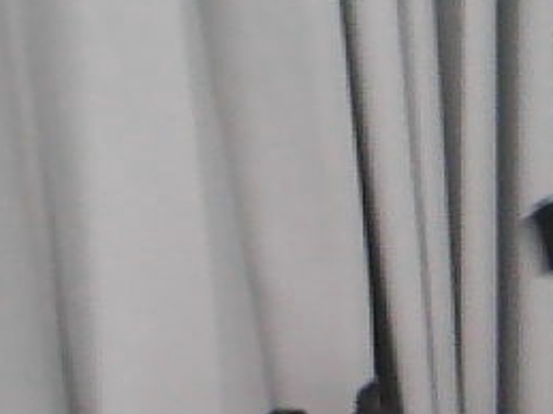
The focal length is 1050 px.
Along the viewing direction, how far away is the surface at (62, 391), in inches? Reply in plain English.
In this image, the depth of the surface at (62, 391) is roughly 27 in.
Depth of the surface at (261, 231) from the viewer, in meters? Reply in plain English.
The surface at (261, 231) has a depth from the camera of 0.76 m.
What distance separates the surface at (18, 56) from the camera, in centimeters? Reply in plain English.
In camera coordinates, the surface at (18, 56) has a depth of 66 cm.
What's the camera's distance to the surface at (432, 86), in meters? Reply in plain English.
The depth of the surface at (432, 86) is 0.79 m.
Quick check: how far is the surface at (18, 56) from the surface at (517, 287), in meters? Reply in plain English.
As the crow flies, the surface at (18, 56) to the surface at (517, 287) is 0.44 m.
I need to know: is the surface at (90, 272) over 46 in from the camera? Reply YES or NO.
NO.
